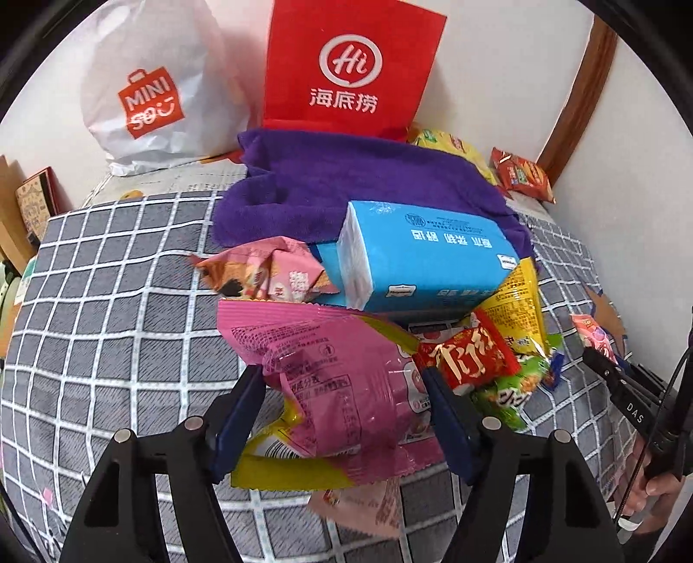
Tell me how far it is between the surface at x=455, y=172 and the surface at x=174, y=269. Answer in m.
About 0.409 meters
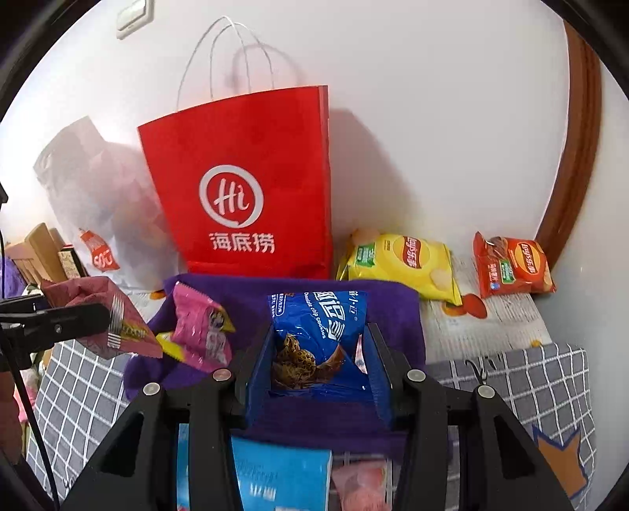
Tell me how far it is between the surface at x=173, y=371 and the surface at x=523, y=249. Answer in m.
About 0.598 meters
